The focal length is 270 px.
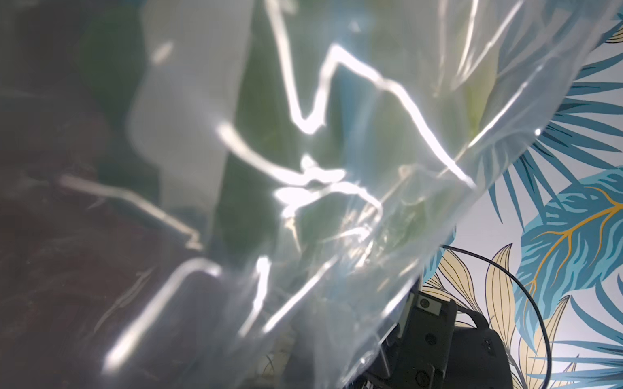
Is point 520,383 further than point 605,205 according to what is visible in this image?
Yes

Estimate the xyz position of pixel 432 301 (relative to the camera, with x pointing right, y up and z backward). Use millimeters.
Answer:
(94, -77, -213)

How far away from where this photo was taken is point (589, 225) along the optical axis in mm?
561

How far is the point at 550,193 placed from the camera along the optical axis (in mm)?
569

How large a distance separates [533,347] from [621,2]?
0.671 m

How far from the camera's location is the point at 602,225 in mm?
555

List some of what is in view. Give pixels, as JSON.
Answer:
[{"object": "zipper bag", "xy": [344, 111]}]

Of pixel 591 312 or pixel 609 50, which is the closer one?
pixel 609 50

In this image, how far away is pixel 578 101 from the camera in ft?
1.762

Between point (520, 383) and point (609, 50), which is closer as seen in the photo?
point (609, 50)

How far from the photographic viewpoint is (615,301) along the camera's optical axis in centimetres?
56.9

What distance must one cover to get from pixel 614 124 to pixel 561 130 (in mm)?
89

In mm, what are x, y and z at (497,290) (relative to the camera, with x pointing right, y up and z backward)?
(419, -203, -620)

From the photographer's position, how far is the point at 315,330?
152mm

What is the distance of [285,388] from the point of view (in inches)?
2.80

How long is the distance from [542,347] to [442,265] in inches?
10.67

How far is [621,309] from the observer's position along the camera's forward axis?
1.867ft

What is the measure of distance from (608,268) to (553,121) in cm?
30.5
